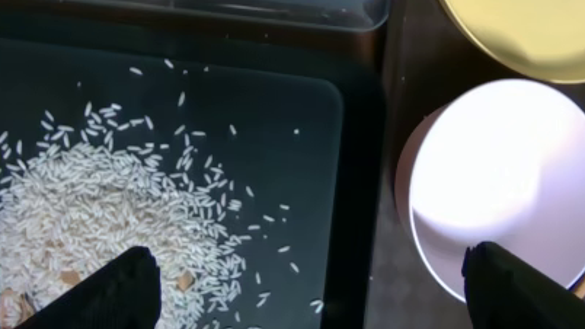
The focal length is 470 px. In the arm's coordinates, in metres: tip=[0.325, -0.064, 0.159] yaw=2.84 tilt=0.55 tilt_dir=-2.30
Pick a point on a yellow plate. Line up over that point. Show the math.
Yellow plate: at (560, 5)
Where the gripper would land: (228, 176)
Gap right in the image ≈ 0.208 m
Gap up in the image ≈ 0.108 m
Image right, in the arm's axes = (cos(yaw), sin(yaw)) = (cos(2.84), sin(2.84)) = (-0.955, 0.297)
Image up, in the arm's axes = (-sin(yaw), cos(yaw)) = (-0.297, -0.955)
Move = gap right × image right + gap up × image up = 0.208 × (-0.955, 0.297) + 0.108 × (-0.297, -0.955) = (-0.231, -0.041) m
Target = tip + move = (0.325, -0.064) + (-0.231, -0.041) = (0.094, -0.105) m
Distance to move = √((-0.231)² + (-0.041)²) = 0.235 m
Lined up already (within 0.02 m)? 0.235 ≥ 0.02, so no
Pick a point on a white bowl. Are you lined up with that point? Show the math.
White bowl: at (510, 179)
Where the gripper would land: (228, 176)
Gap right in the image ≈ 0.169 m
Gap up in the image ≈ -0.004 m
Image right, in the arm's axes = (cos(yaw), sin(yaw)) = (cos(2.84), sin(2.84)) = (-0.955, 0.297)
Image up, in the arm's axes = (-sin(yaw), cos(yaw)) = (-0.297, -0.955)
Move = gap right × image right + gap up × image up = 0.169 × (-0.955, 0.297) + (-0.004) × (-0.297, -0.955) = (-0.160, 0.054) m
Target = tip + move = (0.325, -0.064) + (-0.160, 0.054) = (0.165, -0.010) m
Distance to move = √((-0.160)² + 0.054²) = 0.169 m
Lined up (within 0.02 m)? 0.169 ≥ 0.02, so no
